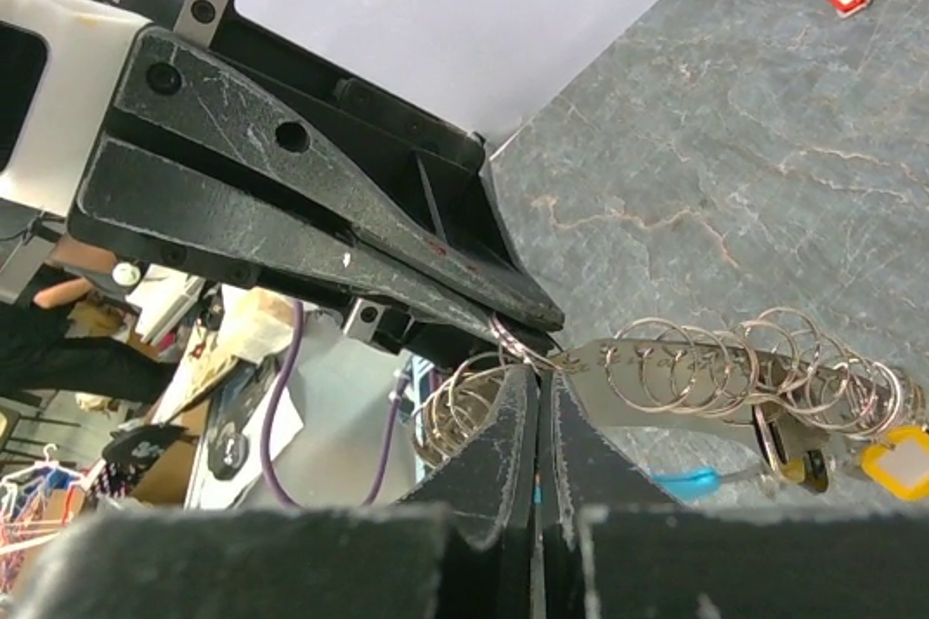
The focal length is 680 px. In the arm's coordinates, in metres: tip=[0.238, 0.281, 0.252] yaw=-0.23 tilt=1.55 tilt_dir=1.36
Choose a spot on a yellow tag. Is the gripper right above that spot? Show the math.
Yellow tag: at (910, 465)
Where the gripper would land: (901, 601)
Gap right in the picture ~ 0.041 m
Gap up in the picture ~ 0.016 m
Picture right, in the arm's axes = (cos(yaw), sin(yaw)) = (cos(-0.23), sin(-0.23)) = (0.974, -0.228)
Picture up, in the arm's axes = (-sin(yaw), cos(yaw)) = (0.228, 0.974)
Move = gap right * picture right + gap up * picture up = 0.041 * (0.974, -0.228) + 0.016 * (0.228, 0.974) = (0.044, 0.006) m
Goal = tip + move = (0.238, 0.281) + (0.044, 0.006) = (0.282, 0.287) m
Distance to move = sqrt(0.044**2 + 0.006**2) = 0.044 m
Lined up (within 0.02 m)? 0.044 >= 0.02, so no
